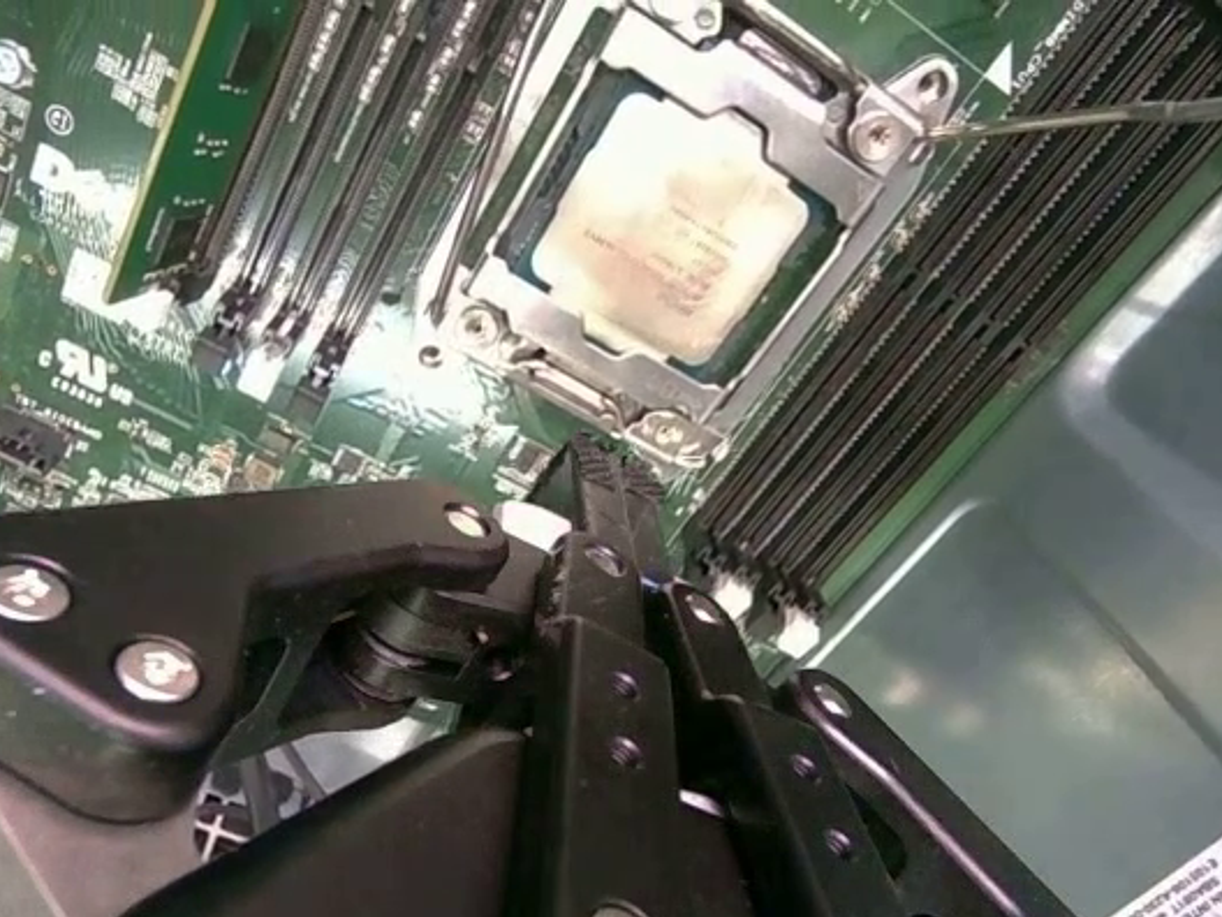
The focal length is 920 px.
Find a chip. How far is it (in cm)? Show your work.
Position in the image: (676, 221)
Opposite edges: (602, 341), (742, 118)
Span in pixels = √((742 − 602)² + (341 − 118)²) = 263 px
Actual span ≈ 4.8 cm
Distance = focal length × actual span / span in pixels = 920 × 4.8 / 263 = 16.8 cm
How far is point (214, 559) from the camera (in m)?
0.083
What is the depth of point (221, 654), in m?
0.073
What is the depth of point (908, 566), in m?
0.219
